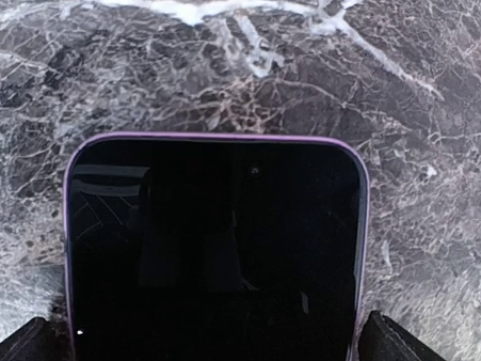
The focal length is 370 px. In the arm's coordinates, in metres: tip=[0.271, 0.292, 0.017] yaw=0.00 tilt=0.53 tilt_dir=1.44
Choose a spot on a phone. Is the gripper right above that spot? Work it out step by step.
Phone: pixel (214, 248)
Spot straight below the gripper: (210, 343)
Gap right in the picture ~ 0.001 m
Gap up in the picture ~ 0.030 m
Picture right, in the arm's axes = (cos(yaw), sin(yaw)) = (cos(0.00), sin(0.00)) = (1.000, 0.000)
Picture up, in the arm's axes = (-sin(yaw), cos(yaw)) = (0.000, 1.000)
Move = gap right * picture right + gap up * picture up = 0.001 * (1.000, 0.000) + 0.030 * (0.000, 1.000) = (0.001, 0.030) m
New position = tip + move = (0.271, 0.292) + (0.001, 0.030) = (0.272, 0.322) m
Length of the move = sqrt(0.001**2 + 0.030**2) = 0.030 m
Lined up (within 0.02 m)? 0.030 >= 0.02, so no
